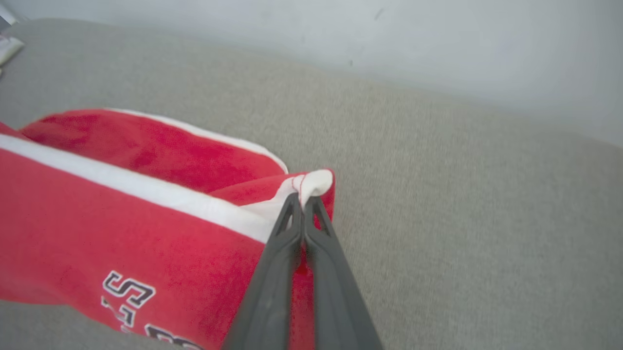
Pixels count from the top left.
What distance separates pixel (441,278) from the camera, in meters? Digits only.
0.172
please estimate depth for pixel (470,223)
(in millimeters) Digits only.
191
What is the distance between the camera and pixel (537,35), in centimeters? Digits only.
26.6
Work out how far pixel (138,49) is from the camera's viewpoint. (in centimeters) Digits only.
29.7
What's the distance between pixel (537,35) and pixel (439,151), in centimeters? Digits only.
21.0
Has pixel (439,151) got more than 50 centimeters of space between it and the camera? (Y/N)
N
